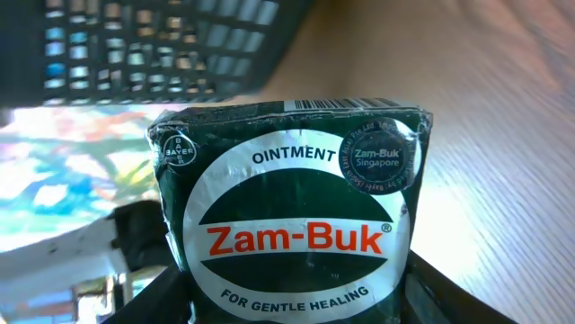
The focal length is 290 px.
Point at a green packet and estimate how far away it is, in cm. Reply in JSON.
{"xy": [288, 175], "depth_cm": 6.6}
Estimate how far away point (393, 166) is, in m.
0.07
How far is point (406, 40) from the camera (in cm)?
23.5
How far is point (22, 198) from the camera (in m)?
0.95
